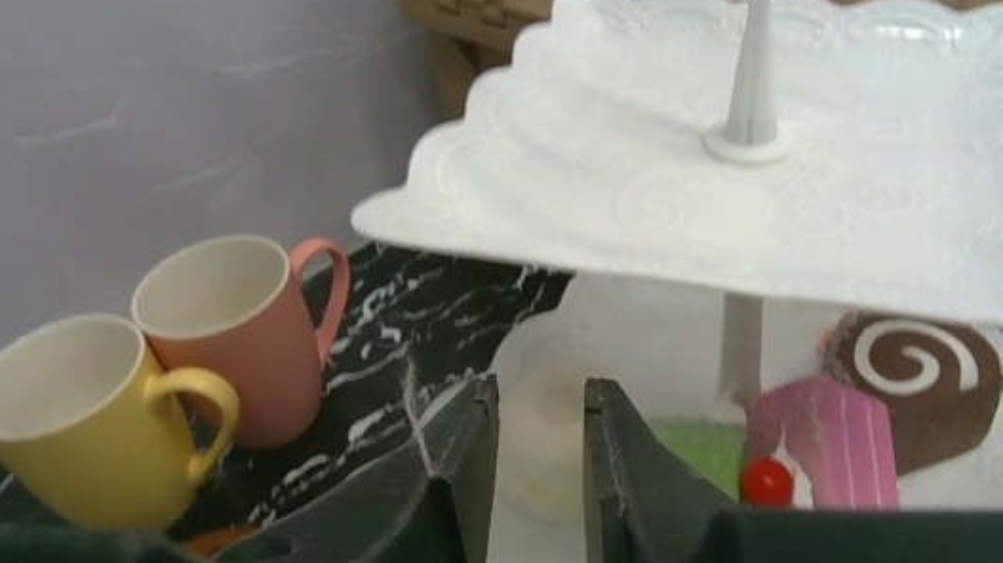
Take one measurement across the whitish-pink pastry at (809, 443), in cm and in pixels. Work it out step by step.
Physical span ≈ 3.9 cm
Opposite edges: (748, 443), (891, 443)
Apparent span = 891 − 748 = 143 px
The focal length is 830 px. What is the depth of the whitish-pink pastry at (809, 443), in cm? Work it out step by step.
Depth = focal length × physical span / apparent span = 830 × 3.9 / 143 = 22.6 cm
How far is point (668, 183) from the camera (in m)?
0.19
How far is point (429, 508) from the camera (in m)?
0.10
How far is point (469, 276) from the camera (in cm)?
58.0
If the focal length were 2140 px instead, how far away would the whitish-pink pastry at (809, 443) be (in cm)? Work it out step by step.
Depth = focal length × physical span / apparent span = 2140 × 3.9 / 143 = 58.4 cm
